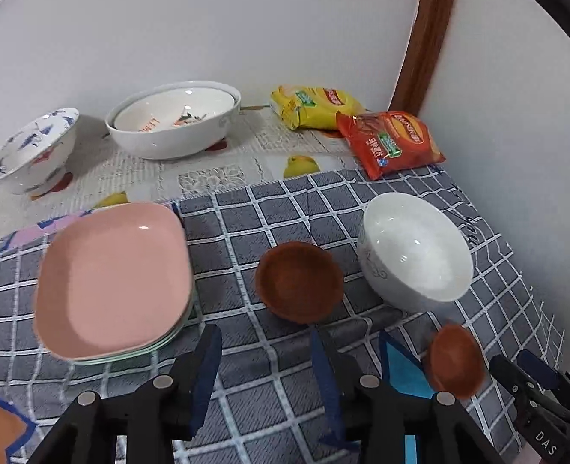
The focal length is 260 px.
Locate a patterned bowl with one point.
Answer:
(34, 156)

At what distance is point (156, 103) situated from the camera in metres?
0.37

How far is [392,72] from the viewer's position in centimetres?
52.6

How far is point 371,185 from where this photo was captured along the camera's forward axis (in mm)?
346

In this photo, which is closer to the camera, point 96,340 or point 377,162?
point 96,340

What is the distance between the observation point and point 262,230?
0.27 meters

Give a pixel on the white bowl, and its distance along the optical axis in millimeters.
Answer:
[416,253], 254 millimeters

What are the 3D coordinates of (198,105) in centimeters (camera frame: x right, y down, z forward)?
(-13.9, -21.6, 38.9)

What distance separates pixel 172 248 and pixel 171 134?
0.14m

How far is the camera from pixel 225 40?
0.36 meters

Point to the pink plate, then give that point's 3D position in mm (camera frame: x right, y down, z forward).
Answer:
(112,274), at (-152, 33, 195)

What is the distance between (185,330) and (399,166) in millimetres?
347

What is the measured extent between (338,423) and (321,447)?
128 millimetres

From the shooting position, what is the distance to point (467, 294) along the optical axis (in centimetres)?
25.1

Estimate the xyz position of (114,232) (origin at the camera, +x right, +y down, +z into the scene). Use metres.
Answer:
(-0.162, -0.004, 0.213)

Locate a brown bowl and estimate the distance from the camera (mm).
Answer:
(299,281), 219 mm

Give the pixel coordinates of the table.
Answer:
[270, 452]

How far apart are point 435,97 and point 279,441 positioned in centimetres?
70.6

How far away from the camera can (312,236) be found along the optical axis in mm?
271

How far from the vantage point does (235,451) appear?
13.4cm

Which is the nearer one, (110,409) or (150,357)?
(110,409)
